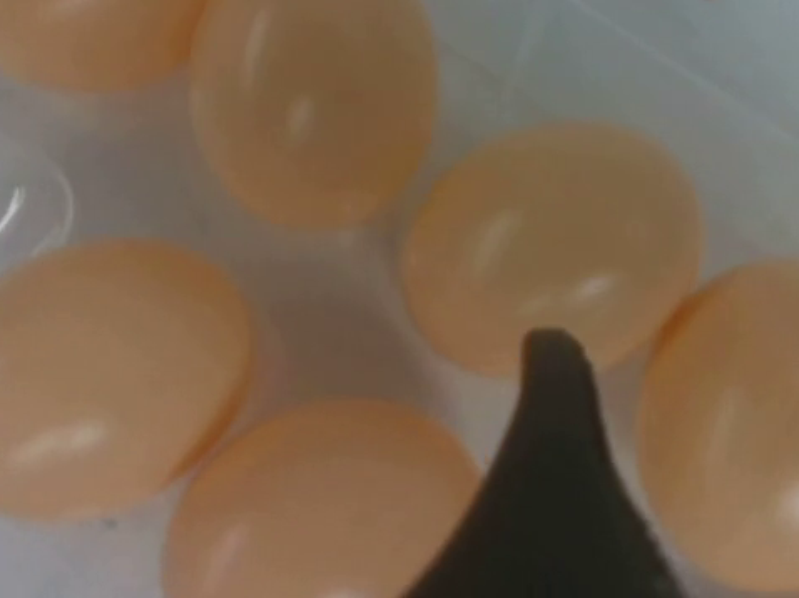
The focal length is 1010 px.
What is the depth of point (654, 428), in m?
0.174
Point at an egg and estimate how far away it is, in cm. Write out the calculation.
Pixel: (84, 380)
Opposite edges: (14, 271), (159, 488)
Size in pixels = √((159 - 14)² + (488 - 271)²) = 261 px
Physical size ≈ 4.4 cm
Distance from the camera = focal length · physical size / size in pixels = 1010 · 4.4 / 261 = 17.0 cm
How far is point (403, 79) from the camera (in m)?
0.175
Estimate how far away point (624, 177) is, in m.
0.167
